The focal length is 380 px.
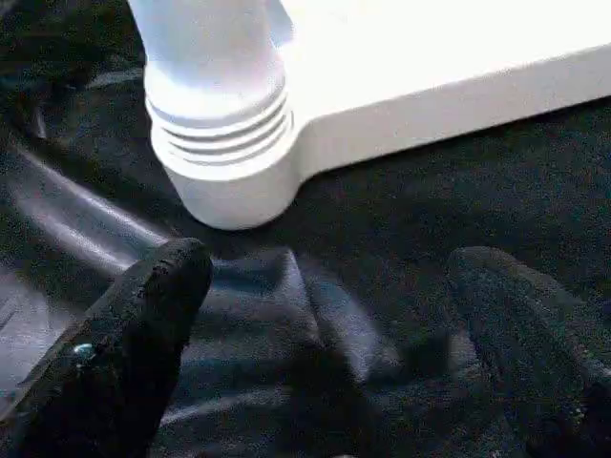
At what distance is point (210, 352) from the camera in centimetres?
14.5

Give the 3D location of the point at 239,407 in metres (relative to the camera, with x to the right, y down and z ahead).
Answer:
(-0.024, 0.064, 0.136)

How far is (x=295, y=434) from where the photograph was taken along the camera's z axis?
0.131 m

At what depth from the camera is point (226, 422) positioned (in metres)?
0.134

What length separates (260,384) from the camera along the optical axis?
0.459 feet

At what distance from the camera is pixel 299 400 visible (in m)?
0.137

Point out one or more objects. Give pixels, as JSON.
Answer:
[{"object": "corner socket", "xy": [223, 142]}]

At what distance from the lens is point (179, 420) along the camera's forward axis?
0.135 meters

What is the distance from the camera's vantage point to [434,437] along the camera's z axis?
0.419 feet

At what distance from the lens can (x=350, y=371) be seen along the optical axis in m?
0.140

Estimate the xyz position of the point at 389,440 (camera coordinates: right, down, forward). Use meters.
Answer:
(0.028, 0.071, 0.128)
